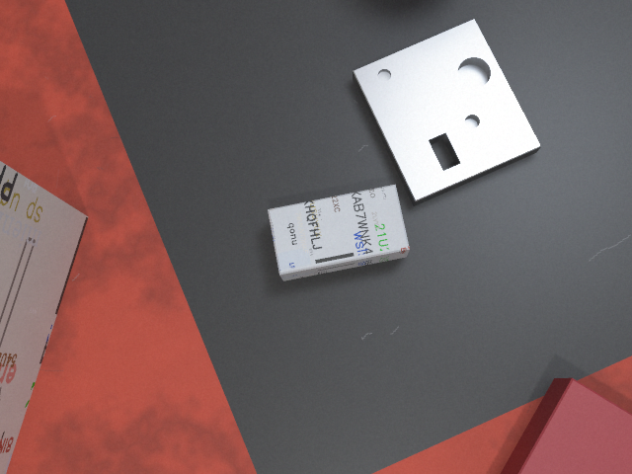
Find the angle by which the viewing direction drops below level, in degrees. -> 79 deg
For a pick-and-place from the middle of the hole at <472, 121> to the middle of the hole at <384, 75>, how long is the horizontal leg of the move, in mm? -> 51 millimeters
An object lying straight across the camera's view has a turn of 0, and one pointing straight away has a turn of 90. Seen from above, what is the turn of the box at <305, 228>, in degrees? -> 11 deg
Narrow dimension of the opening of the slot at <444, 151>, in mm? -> 10 millimeters
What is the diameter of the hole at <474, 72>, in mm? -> 17 millimeters
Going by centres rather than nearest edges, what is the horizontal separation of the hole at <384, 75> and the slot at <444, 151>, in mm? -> 51 millimeters
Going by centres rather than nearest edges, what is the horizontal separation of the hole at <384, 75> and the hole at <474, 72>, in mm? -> 46 millimeters
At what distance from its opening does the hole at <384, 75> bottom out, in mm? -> 3 millimeters
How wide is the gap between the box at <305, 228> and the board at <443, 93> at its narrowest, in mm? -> 7 millimeters
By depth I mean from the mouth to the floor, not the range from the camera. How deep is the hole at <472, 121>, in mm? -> 7 millimeters
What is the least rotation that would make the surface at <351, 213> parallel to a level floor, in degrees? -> 0 deg
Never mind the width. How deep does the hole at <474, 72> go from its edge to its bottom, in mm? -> 9 millimeters
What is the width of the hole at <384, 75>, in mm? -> 7 millimeters
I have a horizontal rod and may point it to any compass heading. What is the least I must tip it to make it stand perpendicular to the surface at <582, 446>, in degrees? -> 90 deg
